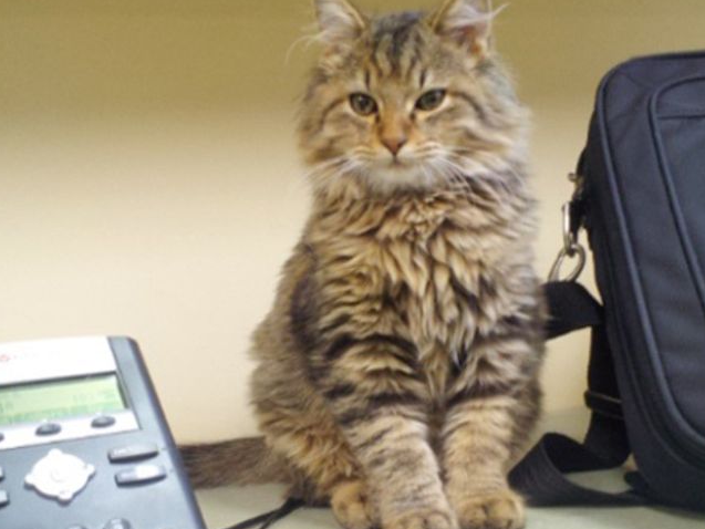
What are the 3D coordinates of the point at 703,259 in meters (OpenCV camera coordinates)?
(0.28, 0.00, 0.76)

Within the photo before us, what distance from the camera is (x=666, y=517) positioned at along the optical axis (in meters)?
0.76

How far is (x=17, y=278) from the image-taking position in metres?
0.97

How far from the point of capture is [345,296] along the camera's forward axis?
2.68ft

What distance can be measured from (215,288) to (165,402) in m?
0.13

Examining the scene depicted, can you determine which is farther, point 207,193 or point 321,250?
point 207,193

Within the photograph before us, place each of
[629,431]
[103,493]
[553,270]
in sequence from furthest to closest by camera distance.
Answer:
[553,270] > [629,431] > [103,493]

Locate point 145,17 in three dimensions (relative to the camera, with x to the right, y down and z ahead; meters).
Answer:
(-0.21, -0.25, 0.98)

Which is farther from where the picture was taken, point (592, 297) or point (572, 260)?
point (572, 260)

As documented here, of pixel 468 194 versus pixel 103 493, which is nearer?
pixel 103 493

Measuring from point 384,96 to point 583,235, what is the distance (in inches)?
12.7

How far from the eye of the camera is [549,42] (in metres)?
1.10

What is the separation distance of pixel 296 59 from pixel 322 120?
137 mm

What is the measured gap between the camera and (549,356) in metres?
1.10

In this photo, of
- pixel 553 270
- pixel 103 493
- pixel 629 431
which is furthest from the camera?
pixel 553 270

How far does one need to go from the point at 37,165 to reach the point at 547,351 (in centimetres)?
56

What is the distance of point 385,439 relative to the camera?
0.79 meters

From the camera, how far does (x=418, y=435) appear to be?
804 millimetres

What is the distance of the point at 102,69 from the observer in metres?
0.97

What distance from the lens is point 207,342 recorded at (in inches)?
40.5

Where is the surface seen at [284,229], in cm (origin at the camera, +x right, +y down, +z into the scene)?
(-7, -4, 104)

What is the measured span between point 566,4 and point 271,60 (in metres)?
0.35

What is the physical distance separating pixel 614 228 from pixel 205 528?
416 millimetres
